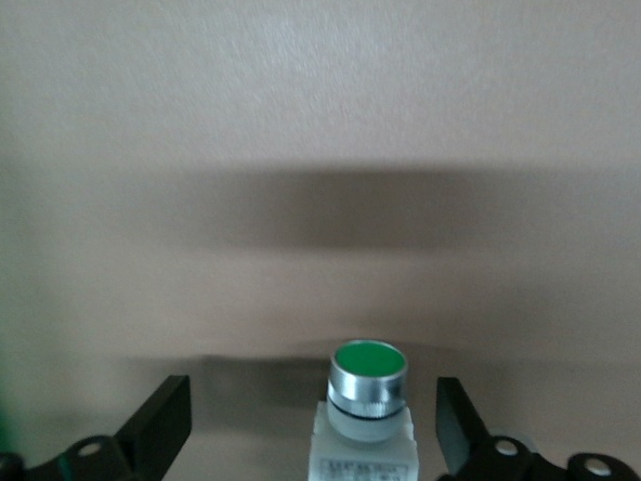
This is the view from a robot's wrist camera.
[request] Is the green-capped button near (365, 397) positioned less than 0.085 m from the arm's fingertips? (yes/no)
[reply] Yes
